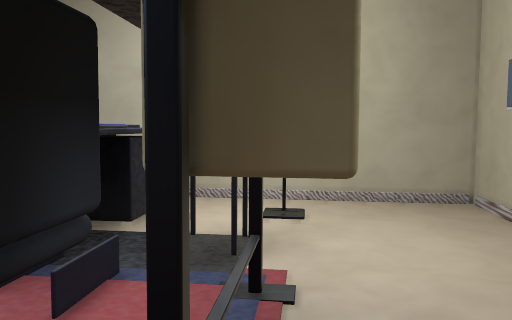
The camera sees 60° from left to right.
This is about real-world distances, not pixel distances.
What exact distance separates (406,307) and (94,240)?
1.960 meters

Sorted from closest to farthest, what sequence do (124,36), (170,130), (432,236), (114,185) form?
1. (170,130)
2. (432,236)
3. (114,185)
4. (124,36)

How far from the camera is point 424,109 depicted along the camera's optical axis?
4421 millimetres

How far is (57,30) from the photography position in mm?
971

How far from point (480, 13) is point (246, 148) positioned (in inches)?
173.02

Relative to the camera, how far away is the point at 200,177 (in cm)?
474.0

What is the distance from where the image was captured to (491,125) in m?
4.025

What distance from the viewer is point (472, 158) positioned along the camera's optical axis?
4.402m

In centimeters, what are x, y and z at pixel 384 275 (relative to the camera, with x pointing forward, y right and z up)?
(226.5, 65.7, -59.1)

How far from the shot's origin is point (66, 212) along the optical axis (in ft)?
3.346

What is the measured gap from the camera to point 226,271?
2.273 m

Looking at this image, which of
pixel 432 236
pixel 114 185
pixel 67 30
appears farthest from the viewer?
pixel 114 185

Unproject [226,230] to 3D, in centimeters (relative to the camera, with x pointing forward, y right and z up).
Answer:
(322.2, -21.5, -51.3)

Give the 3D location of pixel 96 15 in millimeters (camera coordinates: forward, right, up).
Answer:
(4743, -1708, 1547)

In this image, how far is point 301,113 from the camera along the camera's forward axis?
2.427ft

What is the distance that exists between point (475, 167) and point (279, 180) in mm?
1952

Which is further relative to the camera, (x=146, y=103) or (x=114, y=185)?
(x=114, y=185)

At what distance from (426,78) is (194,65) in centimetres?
411.4

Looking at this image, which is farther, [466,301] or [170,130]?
[466,301]

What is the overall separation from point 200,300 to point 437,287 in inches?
44.08

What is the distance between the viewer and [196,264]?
2.385 m

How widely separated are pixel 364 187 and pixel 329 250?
1.965 m

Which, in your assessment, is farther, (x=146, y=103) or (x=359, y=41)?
(x=359, y=41)
